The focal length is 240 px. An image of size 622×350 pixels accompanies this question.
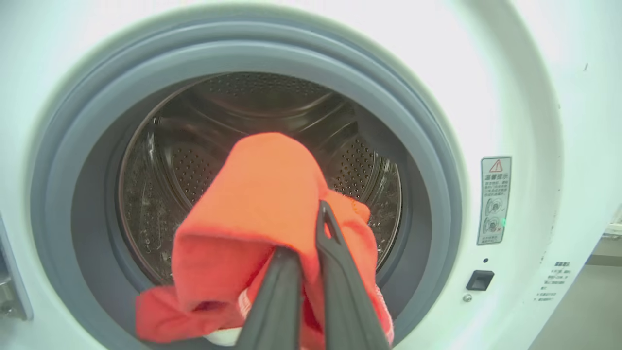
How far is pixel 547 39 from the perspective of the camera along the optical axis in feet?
0.435

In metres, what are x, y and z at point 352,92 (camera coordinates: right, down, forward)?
(0.026, -0.062, 0.149)

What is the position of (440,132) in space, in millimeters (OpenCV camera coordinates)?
(91, -41, 166)

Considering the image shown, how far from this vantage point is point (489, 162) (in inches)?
7.19

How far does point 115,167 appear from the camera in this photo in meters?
0.212

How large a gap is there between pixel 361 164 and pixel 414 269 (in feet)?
1.020

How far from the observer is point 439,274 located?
0.704ft

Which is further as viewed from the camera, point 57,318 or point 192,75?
point 57,318

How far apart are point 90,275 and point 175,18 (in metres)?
0.214

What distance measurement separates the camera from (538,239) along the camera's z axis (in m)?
0.202

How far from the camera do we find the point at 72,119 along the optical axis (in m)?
0.135

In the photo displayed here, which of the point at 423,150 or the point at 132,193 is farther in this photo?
the point at 132,193

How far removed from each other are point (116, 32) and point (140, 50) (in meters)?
0.015

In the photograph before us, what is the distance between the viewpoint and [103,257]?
0.703 feet

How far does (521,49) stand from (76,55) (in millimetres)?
264

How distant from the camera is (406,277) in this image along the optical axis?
0.235 meters

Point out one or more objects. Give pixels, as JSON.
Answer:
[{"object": "perforated steel drum", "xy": [204, 166]}]

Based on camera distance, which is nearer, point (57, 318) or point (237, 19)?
point (237, 19)
